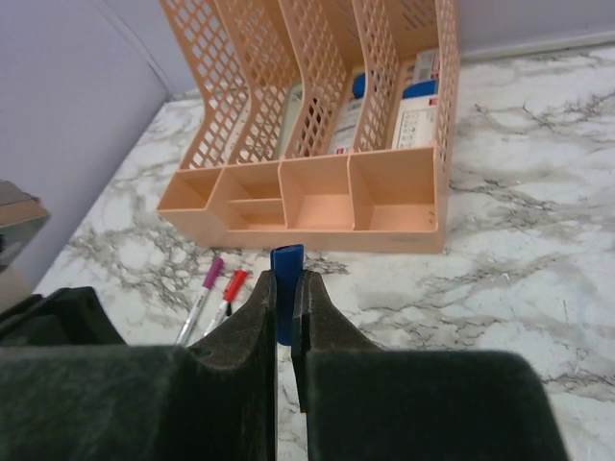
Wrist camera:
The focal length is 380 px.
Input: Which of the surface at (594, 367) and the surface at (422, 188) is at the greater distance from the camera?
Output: surface at (422, 188)
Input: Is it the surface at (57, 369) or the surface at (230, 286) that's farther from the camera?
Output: surface at (230, 286)
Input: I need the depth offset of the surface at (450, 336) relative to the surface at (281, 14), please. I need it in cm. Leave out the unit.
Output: -19.9
